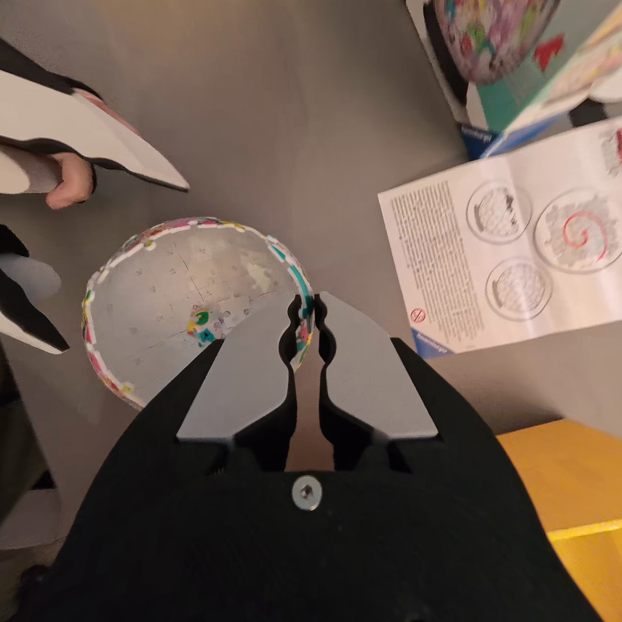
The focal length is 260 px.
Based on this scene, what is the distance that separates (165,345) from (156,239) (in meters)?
0.06

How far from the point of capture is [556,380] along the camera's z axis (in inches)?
8.33

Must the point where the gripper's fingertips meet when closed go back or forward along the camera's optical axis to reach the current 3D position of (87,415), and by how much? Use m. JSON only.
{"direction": "forward", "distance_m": 0.129}

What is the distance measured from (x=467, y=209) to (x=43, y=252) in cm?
41.3

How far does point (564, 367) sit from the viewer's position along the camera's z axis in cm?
21.1

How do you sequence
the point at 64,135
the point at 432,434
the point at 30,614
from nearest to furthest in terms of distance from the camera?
the point at 30,614 → the point at 432,434 → the point at 64,135

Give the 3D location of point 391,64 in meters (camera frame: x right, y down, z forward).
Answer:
(0.068, -0.208, 0.221)

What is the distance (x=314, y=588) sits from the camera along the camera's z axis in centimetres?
3.9

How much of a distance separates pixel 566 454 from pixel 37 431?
477 mm

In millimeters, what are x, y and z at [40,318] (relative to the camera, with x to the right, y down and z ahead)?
(-156, 4, 151)

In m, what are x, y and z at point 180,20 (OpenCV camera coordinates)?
(-0.121, -0.271, 0.244)

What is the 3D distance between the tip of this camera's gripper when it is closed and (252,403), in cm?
8.1

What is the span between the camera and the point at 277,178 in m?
0.24

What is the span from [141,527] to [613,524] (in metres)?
0.19

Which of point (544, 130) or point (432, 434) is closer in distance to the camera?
point (432, 434)

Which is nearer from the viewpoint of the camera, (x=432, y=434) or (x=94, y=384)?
(x=432, y=434)

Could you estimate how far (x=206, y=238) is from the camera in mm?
136

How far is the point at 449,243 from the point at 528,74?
0.10m

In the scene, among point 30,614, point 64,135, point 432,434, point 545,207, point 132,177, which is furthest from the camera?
point 132,177

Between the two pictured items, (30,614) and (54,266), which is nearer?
(30,614)

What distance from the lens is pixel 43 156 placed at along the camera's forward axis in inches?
6.61

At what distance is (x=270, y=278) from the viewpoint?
143 millimetres

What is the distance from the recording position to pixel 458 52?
0.604 ft

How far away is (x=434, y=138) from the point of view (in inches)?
8.59

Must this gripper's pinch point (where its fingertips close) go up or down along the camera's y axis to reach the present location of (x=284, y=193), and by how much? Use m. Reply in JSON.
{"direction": "up", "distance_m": 0.100}

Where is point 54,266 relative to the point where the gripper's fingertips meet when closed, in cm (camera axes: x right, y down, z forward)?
(-26.5, -3.9, 12.7)

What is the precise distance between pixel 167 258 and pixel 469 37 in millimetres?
236
